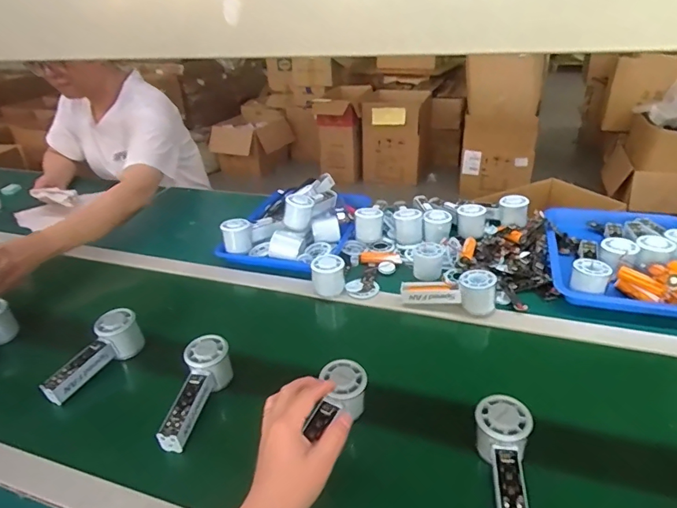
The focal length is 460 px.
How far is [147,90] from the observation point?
1.056 metres

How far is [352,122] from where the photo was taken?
2787 millimetres

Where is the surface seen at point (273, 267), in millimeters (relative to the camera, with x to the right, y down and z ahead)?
(-121, 25, 862)

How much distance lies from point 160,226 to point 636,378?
914 millimetres

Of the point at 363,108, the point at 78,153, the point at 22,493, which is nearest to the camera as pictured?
the point at 22,493

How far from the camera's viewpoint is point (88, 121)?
3.554ft

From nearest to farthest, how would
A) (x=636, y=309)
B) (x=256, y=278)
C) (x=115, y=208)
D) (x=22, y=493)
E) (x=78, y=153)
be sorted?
(x=22, y=493) → (x=636, y=309) → (x=256, y=278) → (x=115, y=208) → (x=78, y=153)

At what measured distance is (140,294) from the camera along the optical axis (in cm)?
91.5

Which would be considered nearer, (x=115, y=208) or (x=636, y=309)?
(x=636, y=309)

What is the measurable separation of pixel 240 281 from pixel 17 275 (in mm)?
381

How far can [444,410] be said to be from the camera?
0.579 m

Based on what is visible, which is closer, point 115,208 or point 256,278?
point 256,278

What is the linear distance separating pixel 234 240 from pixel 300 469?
1.810 ft

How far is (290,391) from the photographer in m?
0.458

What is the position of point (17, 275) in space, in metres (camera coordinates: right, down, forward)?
(-0.559, 0.037, 0.805)

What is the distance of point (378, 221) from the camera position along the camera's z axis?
0.904 metres

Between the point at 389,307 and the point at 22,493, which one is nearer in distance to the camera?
the point at 22,493

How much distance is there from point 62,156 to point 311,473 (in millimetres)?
1144

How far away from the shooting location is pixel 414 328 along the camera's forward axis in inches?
31.27

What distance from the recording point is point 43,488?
510 mm

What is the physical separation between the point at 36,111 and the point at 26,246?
1.771 m

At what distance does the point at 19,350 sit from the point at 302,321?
44.6 cm

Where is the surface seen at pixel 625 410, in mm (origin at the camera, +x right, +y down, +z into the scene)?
(415, 226, 669)
